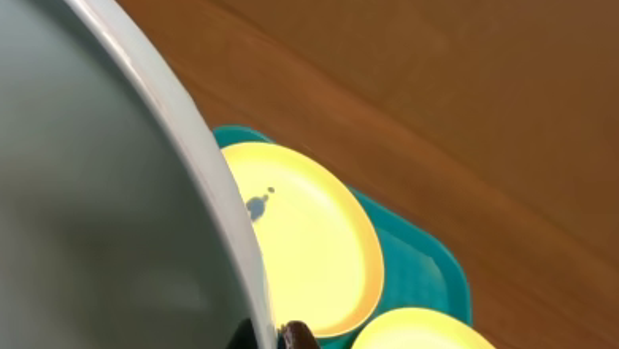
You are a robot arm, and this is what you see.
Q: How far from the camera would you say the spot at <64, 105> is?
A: 0.089 m
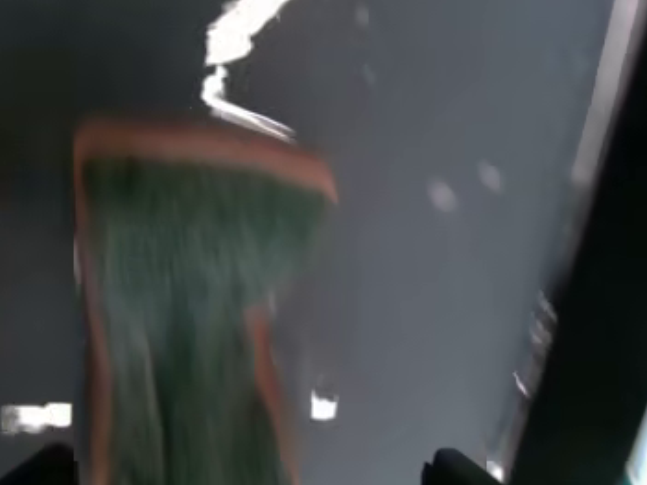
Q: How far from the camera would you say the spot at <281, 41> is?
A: 0.128 m
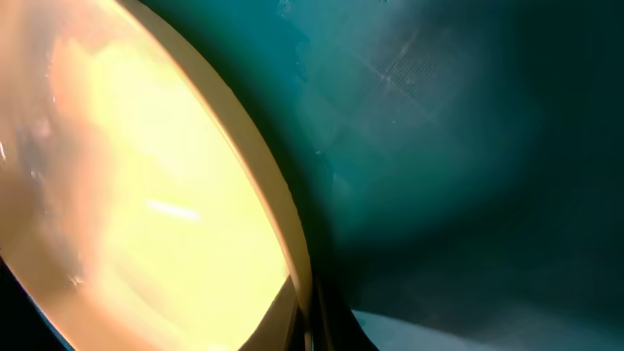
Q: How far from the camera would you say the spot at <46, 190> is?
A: 0.147 m
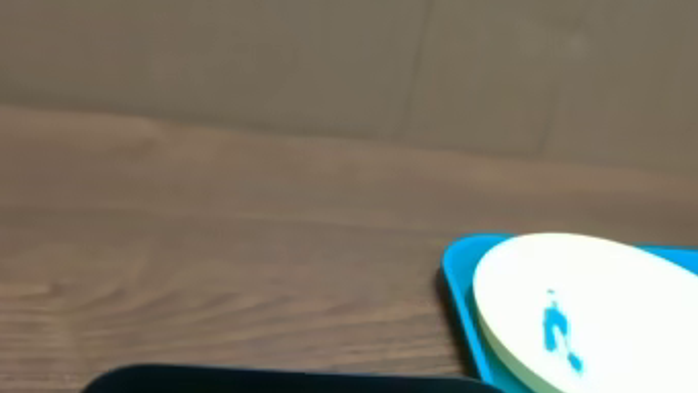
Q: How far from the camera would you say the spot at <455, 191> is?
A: 0.561 m
